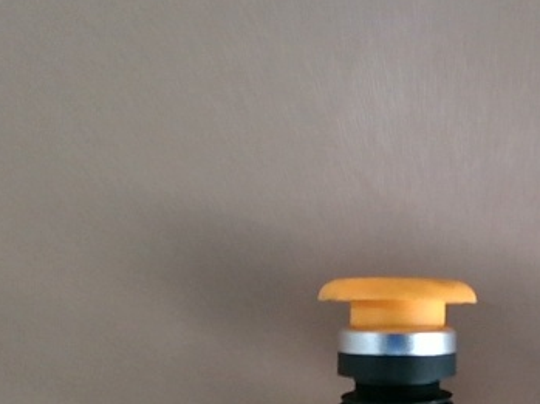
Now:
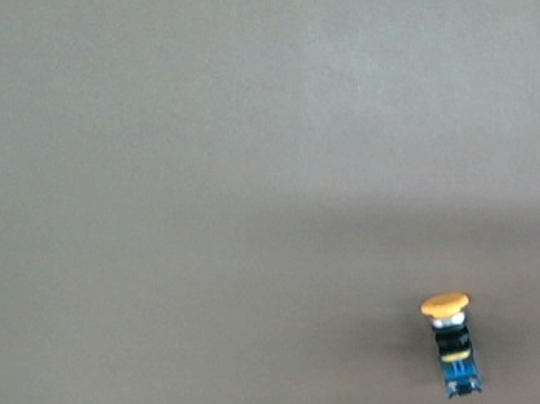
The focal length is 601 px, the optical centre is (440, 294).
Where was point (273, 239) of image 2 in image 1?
[237, 229]
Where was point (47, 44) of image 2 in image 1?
out of view
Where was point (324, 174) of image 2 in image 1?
[402, 124]
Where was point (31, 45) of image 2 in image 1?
out of view
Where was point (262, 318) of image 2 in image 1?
[153, 392]
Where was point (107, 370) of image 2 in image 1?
out of view
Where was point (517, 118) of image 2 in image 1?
out of view
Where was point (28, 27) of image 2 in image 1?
out of view
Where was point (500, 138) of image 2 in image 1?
out of view
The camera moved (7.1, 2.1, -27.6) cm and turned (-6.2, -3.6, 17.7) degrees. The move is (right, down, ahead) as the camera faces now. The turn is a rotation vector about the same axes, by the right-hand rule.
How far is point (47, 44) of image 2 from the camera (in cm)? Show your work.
In image 1: out of view, so can't triangulate
Depth ≈ 44.9 cm
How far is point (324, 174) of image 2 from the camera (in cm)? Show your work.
In image 1: (402, 124)
Lens distortion: small
Without the rotation = (402, 124) rotated by (6.2, 3.6, -17.7) degrees = (377, 68)
Parallax in y = 68 - 174 = -106 px
Pixels from centre = 68 - 294 = -226 px
Depth = (focal length × move down - pixels from centre × move ahead) / parallax = (601 × 2.1 - (-226) × (-27.6)) / (-106) = (1262.1 - 6237.6) / (-106) = -4975.5 / (-106) = 46.9 cm
